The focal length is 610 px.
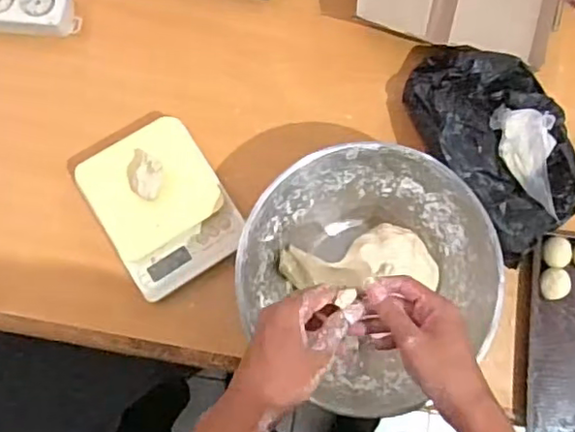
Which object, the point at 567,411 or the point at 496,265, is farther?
the point at 567,411

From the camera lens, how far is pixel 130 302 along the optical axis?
704 millimetres

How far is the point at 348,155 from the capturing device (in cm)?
63.9

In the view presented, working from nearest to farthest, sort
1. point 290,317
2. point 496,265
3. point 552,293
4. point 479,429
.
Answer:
point 479,429, point 290,317, point 496,265, point 552,293

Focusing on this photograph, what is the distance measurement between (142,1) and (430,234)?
1.451 feet

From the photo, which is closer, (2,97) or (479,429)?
(479,429)

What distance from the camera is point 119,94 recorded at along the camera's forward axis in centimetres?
72.9

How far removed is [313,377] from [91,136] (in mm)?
406

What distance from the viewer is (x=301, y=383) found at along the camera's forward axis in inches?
19.54

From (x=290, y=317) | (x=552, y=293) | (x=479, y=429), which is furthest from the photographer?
(x=552, y=293)

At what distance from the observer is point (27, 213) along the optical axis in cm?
71.8

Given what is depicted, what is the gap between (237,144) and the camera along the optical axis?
0.716m

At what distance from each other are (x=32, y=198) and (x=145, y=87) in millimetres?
179

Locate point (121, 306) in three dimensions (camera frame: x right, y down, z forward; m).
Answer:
(-0.183, 0.099, 0.706)

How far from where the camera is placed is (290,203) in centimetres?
66.6

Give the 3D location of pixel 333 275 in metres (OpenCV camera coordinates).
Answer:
(0.051, 0.064, 0.675)

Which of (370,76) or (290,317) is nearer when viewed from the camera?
(290,317)

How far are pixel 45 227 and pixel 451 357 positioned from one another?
474mm

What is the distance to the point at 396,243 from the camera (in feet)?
2.208

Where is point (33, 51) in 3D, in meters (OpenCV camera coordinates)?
(-0.296, -0.193, 0.723)

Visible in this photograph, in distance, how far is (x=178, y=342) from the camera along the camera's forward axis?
69.7cm

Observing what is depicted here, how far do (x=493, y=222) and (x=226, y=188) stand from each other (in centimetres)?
30.4

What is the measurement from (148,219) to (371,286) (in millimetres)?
281
